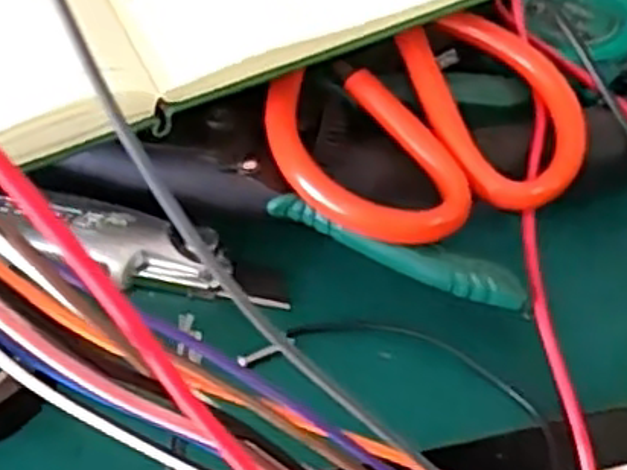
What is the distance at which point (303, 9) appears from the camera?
358 mm

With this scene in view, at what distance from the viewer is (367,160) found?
0.357 m

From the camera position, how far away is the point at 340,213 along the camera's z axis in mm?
335

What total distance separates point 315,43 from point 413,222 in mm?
78

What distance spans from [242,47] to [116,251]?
0.290 ft

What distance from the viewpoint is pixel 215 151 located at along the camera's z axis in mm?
355

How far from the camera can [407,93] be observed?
0.370 metres

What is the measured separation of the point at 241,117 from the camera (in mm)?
358

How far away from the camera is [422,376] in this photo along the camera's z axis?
0.330m

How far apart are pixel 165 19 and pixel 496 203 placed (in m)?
0.140

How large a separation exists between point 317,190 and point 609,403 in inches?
4.69

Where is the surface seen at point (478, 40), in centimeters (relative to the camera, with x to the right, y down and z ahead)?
(6.4, -7.7, 37.9)

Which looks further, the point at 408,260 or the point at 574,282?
the point at 574,282

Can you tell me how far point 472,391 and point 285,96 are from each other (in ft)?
0.414

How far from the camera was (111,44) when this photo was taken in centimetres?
34.0

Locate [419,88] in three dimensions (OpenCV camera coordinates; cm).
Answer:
(4.0, -5.6, 36.4)

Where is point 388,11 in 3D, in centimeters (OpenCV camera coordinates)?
(2.8, -8.5, 36.1)

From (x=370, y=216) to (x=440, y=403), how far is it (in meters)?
0.067

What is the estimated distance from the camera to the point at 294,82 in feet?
1.180
